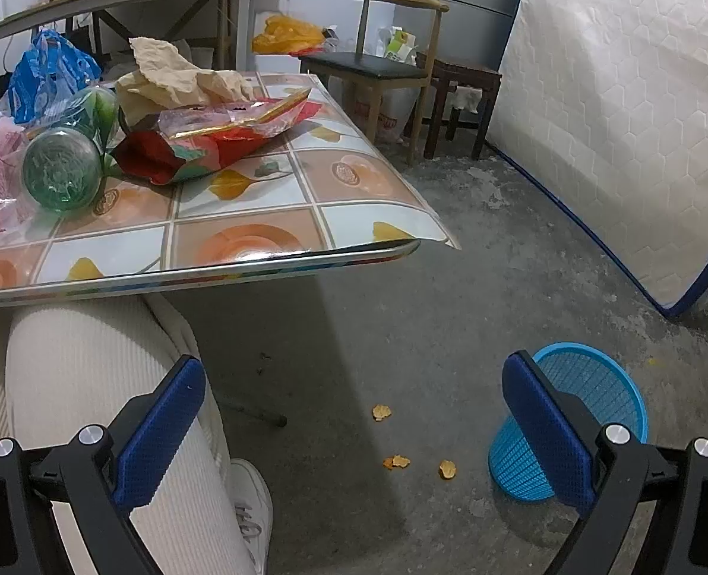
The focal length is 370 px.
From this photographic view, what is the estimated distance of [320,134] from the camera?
349 mm

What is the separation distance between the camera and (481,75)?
1.295m

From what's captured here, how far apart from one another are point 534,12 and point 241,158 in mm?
1879

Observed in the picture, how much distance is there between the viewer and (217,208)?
0.237 metres

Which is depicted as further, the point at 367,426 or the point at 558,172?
the point at 558,172

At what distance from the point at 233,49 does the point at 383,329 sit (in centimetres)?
163.8

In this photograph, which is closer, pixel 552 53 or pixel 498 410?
pixel 498 410

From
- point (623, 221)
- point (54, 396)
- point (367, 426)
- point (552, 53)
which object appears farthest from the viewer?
point (552, 53)

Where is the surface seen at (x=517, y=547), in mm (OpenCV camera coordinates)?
(280, 457, 465)

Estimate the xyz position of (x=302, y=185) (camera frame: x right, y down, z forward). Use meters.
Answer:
(-0.040, -0.078, 0.269)

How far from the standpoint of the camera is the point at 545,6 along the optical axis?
1194 mm

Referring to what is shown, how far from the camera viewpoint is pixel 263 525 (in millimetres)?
438

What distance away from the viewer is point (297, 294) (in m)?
0.860

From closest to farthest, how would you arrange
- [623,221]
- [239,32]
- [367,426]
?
1. [367,426]
2. [239,32]
3. [623,221]

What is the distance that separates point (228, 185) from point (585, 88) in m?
1.553

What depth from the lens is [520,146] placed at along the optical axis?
1.561 metres

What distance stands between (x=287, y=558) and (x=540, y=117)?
5.931 feet

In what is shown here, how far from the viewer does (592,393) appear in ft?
1.766

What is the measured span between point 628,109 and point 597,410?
45.07 inches

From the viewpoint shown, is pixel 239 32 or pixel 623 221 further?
pixel 623 221

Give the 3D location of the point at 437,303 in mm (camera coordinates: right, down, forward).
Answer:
(207, 42, 895)

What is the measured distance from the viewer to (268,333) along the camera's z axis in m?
0.766

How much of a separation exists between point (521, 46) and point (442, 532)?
1.997 meters
